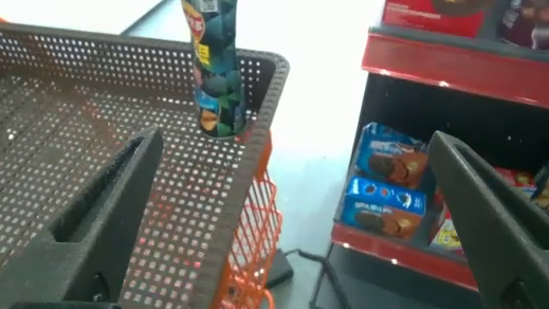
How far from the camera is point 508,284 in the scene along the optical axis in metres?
0.085

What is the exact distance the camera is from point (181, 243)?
1.199ft

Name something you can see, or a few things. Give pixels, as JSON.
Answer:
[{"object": "green can", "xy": [215, 56]}, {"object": "basket", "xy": [35, 125]}]

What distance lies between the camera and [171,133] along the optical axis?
0.458 m

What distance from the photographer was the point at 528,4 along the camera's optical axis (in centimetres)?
32.8

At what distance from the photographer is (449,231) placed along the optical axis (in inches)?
24.10

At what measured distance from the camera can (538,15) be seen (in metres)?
0.327

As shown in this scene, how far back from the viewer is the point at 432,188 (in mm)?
705

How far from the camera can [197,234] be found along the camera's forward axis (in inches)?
14.78

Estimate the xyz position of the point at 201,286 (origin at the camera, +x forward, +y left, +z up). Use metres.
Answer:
(0.244, 0.052, -0.094)
